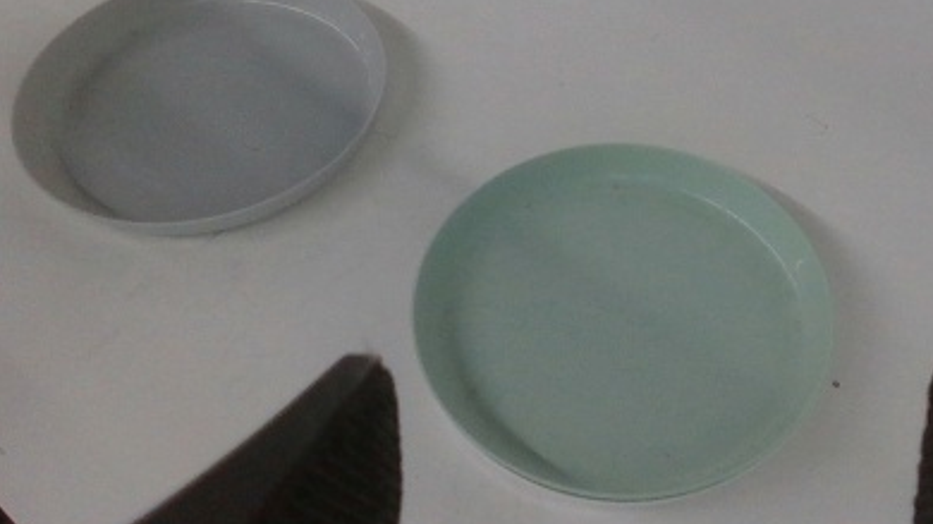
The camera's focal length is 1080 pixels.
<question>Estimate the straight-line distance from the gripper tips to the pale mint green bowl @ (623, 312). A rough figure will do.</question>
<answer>Approximately 374 millimeters.</answer>
